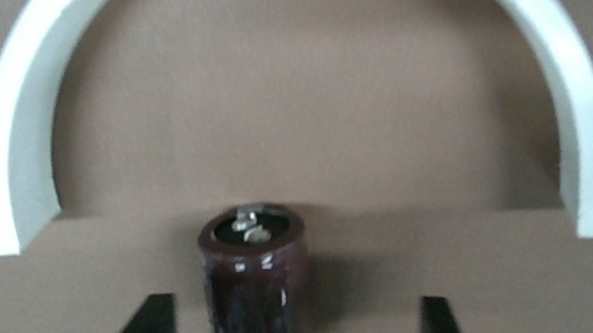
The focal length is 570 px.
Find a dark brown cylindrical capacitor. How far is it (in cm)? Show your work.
Pixel: (257, 268)
Endpoints: (212, 329), (313, 313)
Apparent size = sqrt((313 - 212)**2 + (329 - 313)**2) = 102 px
True size ~ 2.8 cm
Distance from the camera = focal length * true size / apparent size = 570 * 2.8 / 102 = 15.6 cm
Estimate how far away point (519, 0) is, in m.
0.12
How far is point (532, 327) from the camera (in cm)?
17.9
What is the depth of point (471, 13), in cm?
15.0
